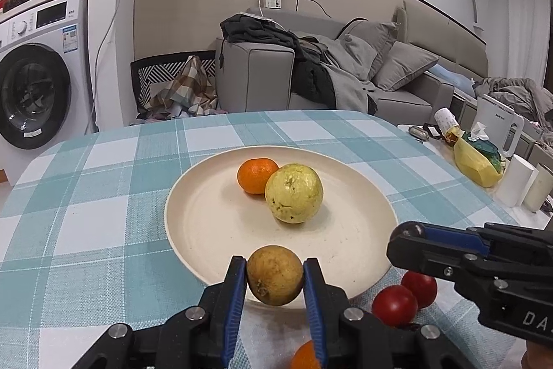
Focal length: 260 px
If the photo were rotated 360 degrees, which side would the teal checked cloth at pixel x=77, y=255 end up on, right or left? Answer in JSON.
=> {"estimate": "left"}
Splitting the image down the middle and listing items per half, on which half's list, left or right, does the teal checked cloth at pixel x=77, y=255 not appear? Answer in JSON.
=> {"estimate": "right"}
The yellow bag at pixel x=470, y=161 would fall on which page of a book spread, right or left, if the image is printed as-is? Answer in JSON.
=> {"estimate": "right"}
